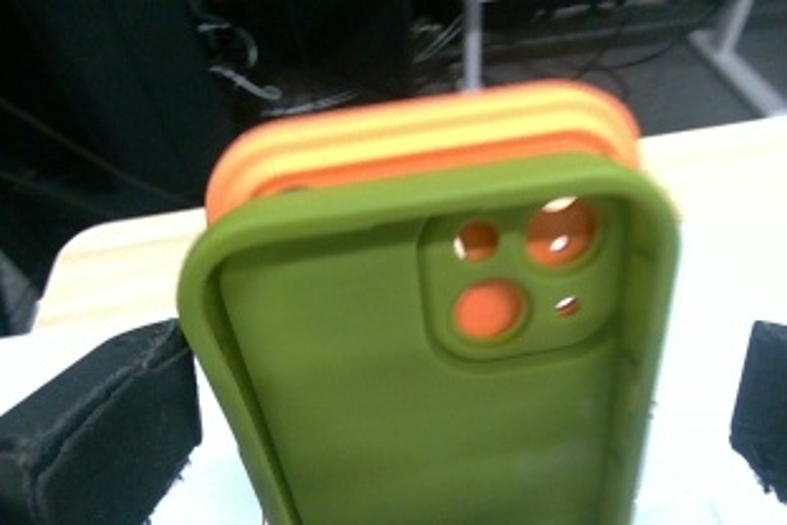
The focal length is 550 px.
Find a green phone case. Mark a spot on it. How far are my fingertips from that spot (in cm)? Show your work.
Where the fingertips would meet: pixel (462, 339), depth ≈ 11.4 cm
Green phone case: pixel (437, 417), depth ≈ 10.4 cm
Ahead = object depth - fingertip depth = 10.4 - 11.4 = -1.0 cm
Right of the fingertips ≈ -0.6 cm
Down from the fingertips ≈ 1.4 cm
Distance = √(ahead² + right² + down²) = √((-1.0)² + (-0.6)² + 1.4²) = 1.8 cm
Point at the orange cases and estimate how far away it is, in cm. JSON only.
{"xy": [425, 135], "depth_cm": 8.2}
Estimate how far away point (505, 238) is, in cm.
8.7
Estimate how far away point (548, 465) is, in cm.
11.4
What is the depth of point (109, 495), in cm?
6.5
